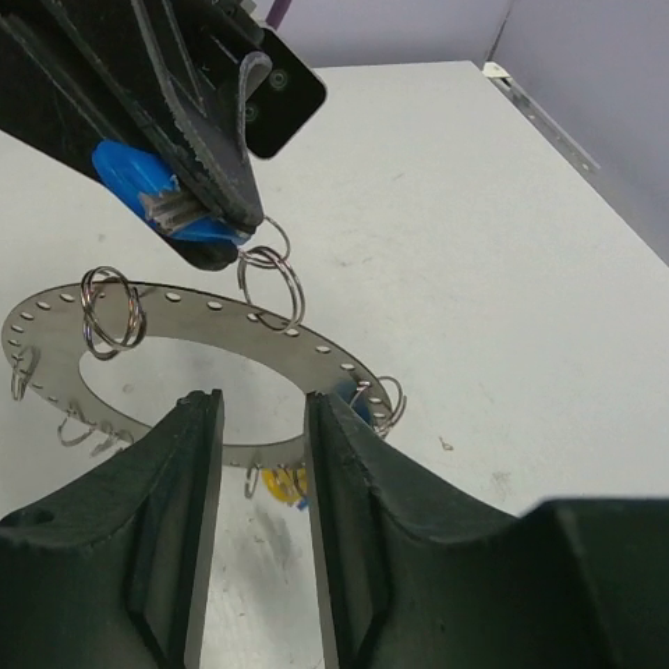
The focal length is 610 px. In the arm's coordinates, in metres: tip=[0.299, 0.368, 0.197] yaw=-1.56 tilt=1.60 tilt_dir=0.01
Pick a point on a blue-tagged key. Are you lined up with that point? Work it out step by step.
Blue-tagged key: at (137, 176)
Going straight down, the gripper lands at: (216, 628)
Error right in the picture: about -0.029 m
Error up in the picture: about 0.005 m
Picture right, in the arm's axes = (cos(yaw), sin(yaw)) = (cos(-1.56), sin(-1.56)) = (0.011, -1.000)
Picture up, in the arm's axes = (-sin(yaw), cos(yaw)) = (1.000, 0.011)
Move = error right * picture right + error up * picture up = -0.029 * (0.011, -1.000) + 0.005 * (1.000, 0.011) = (0.005, 0.029) m
Goal = tip + move = (0.299, 0.368) + (0.005, 0.029) = (0.304, 0.397) m
Distance to move = sqrt(0.005^2 + 0.029^2) = 0.029 m
Lined up (within 0.02 m)? 0.029 >= 0.02, so no
